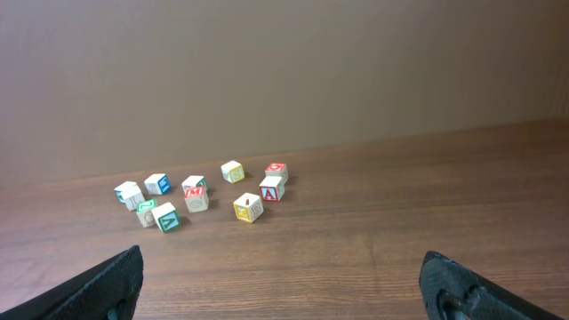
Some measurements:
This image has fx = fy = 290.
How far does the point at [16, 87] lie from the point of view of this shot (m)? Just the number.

0.605

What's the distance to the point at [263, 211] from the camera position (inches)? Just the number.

17.7

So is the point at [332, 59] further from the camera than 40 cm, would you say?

Yes

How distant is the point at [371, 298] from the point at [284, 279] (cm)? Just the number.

9.5

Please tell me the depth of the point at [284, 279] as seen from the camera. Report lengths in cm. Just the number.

32.3

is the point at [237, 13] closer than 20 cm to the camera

No

